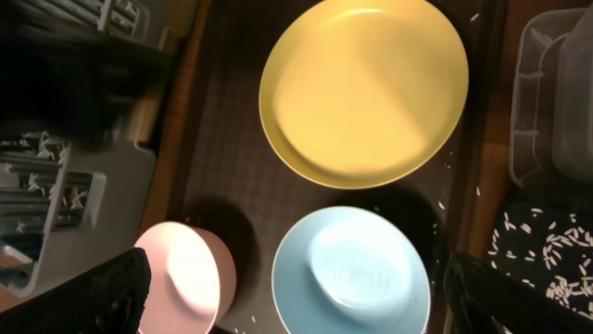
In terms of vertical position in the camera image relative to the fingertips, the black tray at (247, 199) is further up.
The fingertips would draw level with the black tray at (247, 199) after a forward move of 20.3 cm.
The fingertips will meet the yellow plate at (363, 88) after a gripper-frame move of 6.4 cm right, 2.0 cm up and 21.5 cm forward.
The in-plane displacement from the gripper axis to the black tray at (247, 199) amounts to 5.0 cm left and 9.3 cm down.
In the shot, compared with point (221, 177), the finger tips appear lower.
